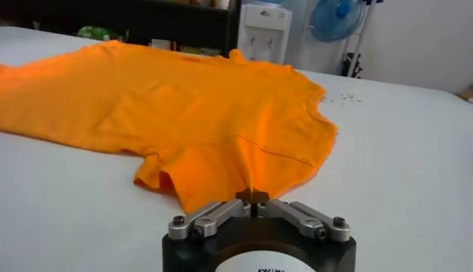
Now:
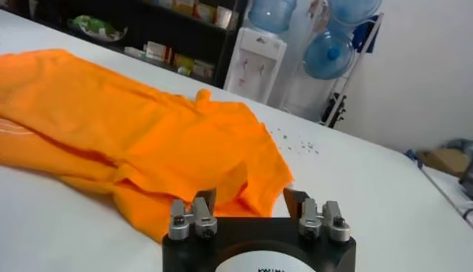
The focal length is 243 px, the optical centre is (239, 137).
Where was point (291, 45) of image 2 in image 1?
[296, 12]
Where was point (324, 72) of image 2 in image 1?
[335, 31]
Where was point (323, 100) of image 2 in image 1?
[336, 64]
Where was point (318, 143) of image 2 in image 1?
[356, 93]
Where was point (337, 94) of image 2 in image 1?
[351, 54]
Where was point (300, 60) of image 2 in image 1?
[307, 27]
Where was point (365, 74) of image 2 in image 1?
[377, 27]
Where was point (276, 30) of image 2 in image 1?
[279, 0]
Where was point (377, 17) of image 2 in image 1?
out of view
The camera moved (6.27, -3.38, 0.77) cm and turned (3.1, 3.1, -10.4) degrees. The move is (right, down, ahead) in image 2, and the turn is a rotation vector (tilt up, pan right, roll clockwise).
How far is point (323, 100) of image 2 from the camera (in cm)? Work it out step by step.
Same point in image 1: (336, 64)
Lens distortion: small
Corrected for the turn = (336, 64) rotated by (-3.1, -3.1, 10.4) degrees = (330, 96)
Shift in x = 330 - 323 = 7 px, too small to triangulate
Depth ≈ 189.9 cm
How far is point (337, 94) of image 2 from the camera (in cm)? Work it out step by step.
Same point in image 1: (351, 54)
Lens distortion: small
Corrected for the turn = (351, 54) rotated by (-3.1, -3.1, 10.4) degrees = (345, 90)
Shift in x = 345 - 337 = 8 px, too small to triangulate
Depth ≈ 176.4 cm
